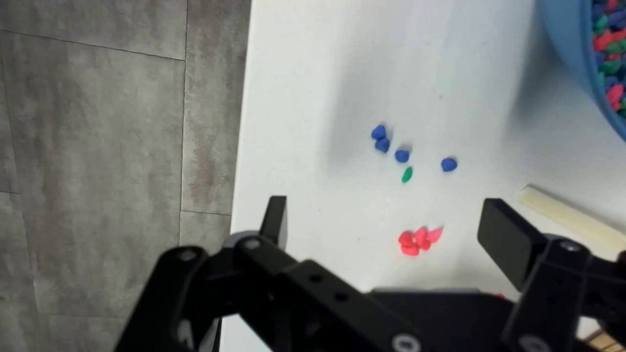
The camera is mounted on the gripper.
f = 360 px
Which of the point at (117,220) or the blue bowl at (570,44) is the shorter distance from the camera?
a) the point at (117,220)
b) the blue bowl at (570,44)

b)

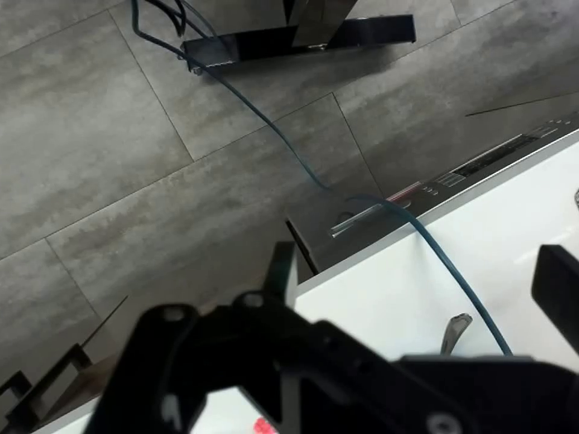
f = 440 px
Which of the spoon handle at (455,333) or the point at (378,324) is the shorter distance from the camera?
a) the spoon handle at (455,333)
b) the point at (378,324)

a)

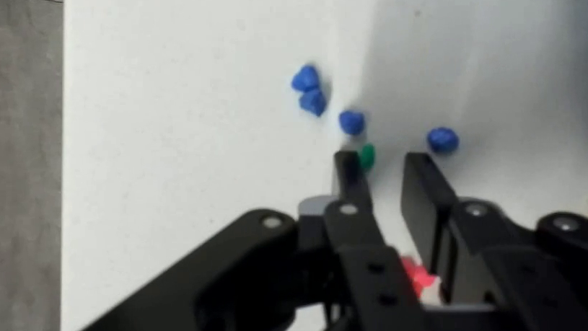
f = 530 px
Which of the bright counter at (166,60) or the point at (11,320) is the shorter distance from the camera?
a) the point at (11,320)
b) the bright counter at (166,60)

b)

